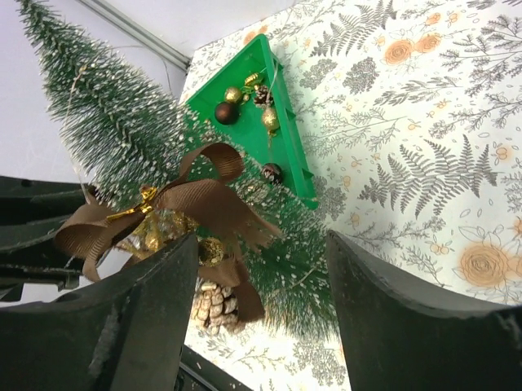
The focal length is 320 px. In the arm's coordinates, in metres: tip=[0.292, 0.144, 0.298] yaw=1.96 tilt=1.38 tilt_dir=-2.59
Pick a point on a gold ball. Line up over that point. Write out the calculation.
Gold ball: pixel (271, 121)
Going straight down, the gripper lands at: (436, 302)
Error right in the image ≈ -0.183 m
Error up in the image ≈ 0.313 m
Image right, in the arm's axes = (cos(yaw), sin(yaw)) = (cos(1.96), sin(1.96)) = (-0.379, 0.925)
Image up, in the arm's axes = (-sin(yaw), cos(yaw)) = (-0.925, -0.379)
Move = error right × image right + error up × image up = -0.183 × (-0.379, 0.925) + 0.313 × (-0.925, -0.379) = (-0.220, -0.288) m
New position = tip + move = (0.292, 0.144) + (-0.220, -0.288) = (0.072, -0.144) m
Length of the move = √((-0.220)² + (-0.288)²) = 0.362 m
Lined up already (within 0.02 m)? 0.362 ≥ 0.02, so no
